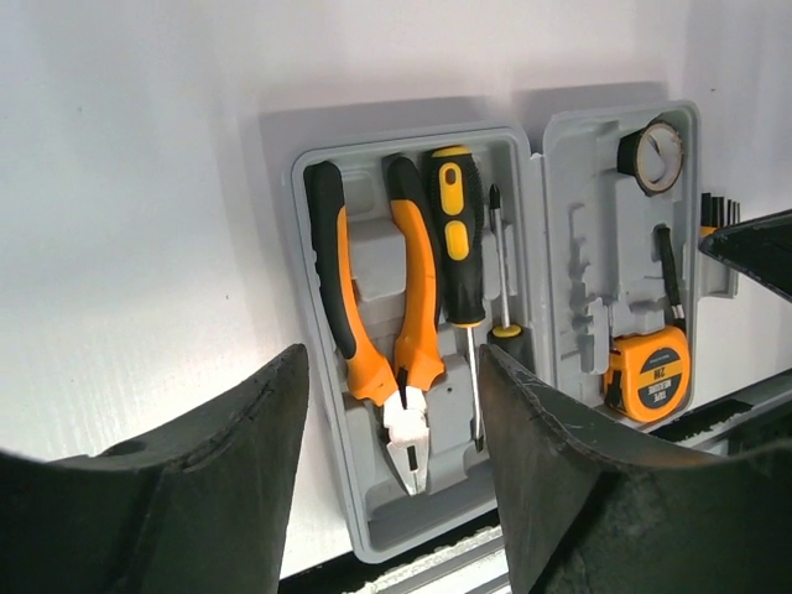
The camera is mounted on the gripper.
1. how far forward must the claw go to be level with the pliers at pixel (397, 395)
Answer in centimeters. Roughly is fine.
About 3 cm.
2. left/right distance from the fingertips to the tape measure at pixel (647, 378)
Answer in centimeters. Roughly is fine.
16 cm right.
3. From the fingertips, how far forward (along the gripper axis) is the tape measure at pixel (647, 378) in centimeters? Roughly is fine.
About 7 cm.
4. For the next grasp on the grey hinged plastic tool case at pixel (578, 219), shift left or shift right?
Right.
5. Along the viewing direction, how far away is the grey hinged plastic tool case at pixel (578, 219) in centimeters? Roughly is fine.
About 27 cm.
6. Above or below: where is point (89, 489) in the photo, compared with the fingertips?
Below.
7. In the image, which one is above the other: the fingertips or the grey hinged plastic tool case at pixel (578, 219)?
The grey hinged plastic tool case at pixel (578, 219).
